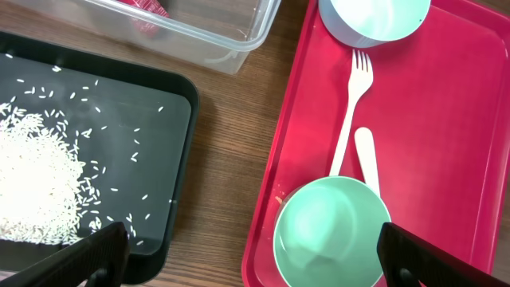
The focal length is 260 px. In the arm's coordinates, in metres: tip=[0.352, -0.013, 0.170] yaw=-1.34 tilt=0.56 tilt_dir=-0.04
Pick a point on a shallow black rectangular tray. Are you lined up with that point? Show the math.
Shallow black rectangular tray: at (20, 254)
Spot straight below the gripper: (225, 189)
Offset right in the picture ≈ -0.179 m
Offset up in the picture ≈ -0.055 m
Picture right, in the arm's axes = (cos(yaw), sin(yaw)) = (cos(-1.34), sin(-1.34)) = (0.229, -0.973)
Picture up, in the arm's axes = (-sin(yaw), cos(yaw)) = (0.973, 0.229)
Move = offset right · picture right + offset up · picture up = -0.179 · (0.229, -0.973) + (-0.055) · (0.973, 0.229) = (-0.095, 0.162) m
Target = tip + move = (0.352, -0.013) + (-0.095, 0.162) = (0.257, 0.149) m
Distance to move = √((-0.095)² + 0.162²) = 0.188 m
Lined up (within 0.02 m)? 0.188 ≥ 0.02, so no
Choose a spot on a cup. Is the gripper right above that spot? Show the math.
Cup: at (367, 23)
Spot straight below the gripper: (225, 189)
Offset right in the picture ≈ 0.163 m
Offset up in the picture ≈ 0.197 m
Picture right, in the arm's axes = (cos(yaw), sin(yaw)) = (cos(-1.34), sin(-1.34)) = (0.229, -0.973)
Picture up, in the arm's axes = (-sin(yaw), cos(yaw)) = (0.973, 0.229)
Move = offset right · picture right + offset up · picture up = 0.163 · (0.229, -0.973) + 0.197 · (0.973, 0.229) = (0.229, -0.113) m
Target = tip + move = (0.352, -0.013) + (0.229, -0.113) = (0.581, -0.126) m
Distance to move = √(0.229² + (-0.113)²) = 0.255 m
Lined up (within 0.02 m)? 0.255 ≥ 0.02, so no
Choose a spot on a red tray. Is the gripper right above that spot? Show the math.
Red tray: at (433, 108)
Spot straight below the gripper: (225, 189)
Offset right in the picture ≈ 0.255 m
Offset up in the picture ≈ 0.099 m
Picture right, in the arm's axes = (cos(yaw), sin(yaw)) = (cos(-1.34), sin(-1.34)) = (0.229, -0.973)
Picture up, in the arm's axes = (-sin(yaw), cos(yaw)) = (0.973, 0.229)
Move = offset right · picture right + offset up · picture up = 0.255 · (0.229, -0.973) + 0.099 · (0.973, 0.229) = (0.155, -0.225) m
Target = tip + move = (0.352, -0.013) + (0.155, -0.225) = (0.507, -0.238) m
Distance to move = √(0.155² + (-0.225)²) = 0.273 m
Lined up (within 0.02 m)? 0.273 ≥ 0.02, so no
